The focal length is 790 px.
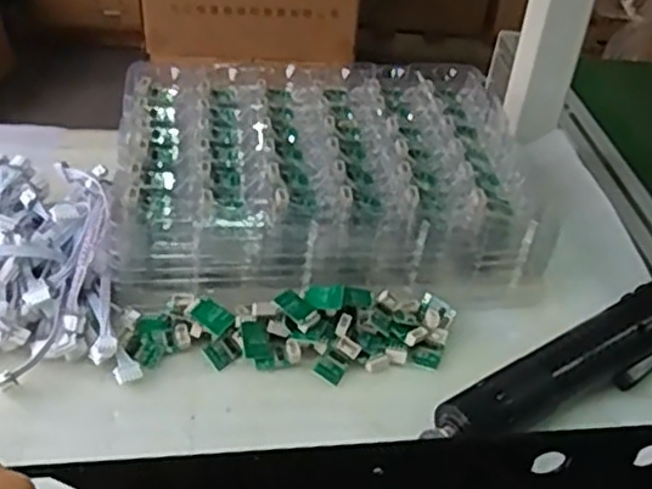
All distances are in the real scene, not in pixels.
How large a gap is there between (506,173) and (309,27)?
1690 millimetres

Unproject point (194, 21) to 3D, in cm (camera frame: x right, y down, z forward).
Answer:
(-35.4, -59.9, 209.9)

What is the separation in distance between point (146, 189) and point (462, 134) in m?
0.234

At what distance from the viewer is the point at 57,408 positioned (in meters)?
0.428

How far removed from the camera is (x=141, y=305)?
479mm

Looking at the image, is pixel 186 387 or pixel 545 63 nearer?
pixel 186 387

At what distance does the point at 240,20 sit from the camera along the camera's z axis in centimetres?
211.7

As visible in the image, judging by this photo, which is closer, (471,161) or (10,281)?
(10,281)

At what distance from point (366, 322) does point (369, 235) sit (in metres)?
0.059

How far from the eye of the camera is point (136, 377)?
0.442 meters

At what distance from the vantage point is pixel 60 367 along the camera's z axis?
44.6cm

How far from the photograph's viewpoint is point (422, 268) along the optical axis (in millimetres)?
515

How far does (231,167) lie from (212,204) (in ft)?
0.145

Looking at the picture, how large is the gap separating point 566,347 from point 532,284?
0.245ft

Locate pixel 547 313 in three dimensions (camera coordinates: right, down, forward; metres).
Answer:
(0.147, 0.046, 0.524)

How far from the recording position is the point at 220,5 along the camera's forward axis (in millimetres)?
2079

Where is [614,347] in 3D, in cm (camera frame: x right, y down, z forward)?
(16.9, 6.0, 46.2)

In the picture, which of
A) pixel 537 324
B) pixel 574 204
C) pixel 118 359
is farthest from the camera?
pixel 574 204

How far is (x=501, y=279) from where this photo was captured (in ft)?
1.703

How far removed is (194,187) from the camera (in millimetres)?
500

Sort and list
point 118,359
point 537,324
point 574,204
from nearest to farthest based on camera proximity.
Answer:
point 118,359
point 537,324
point 574,204

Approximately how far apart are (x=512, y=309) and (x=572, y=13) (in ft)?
0.859

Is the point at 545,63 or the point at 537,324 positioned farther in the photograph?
the point at 545,63
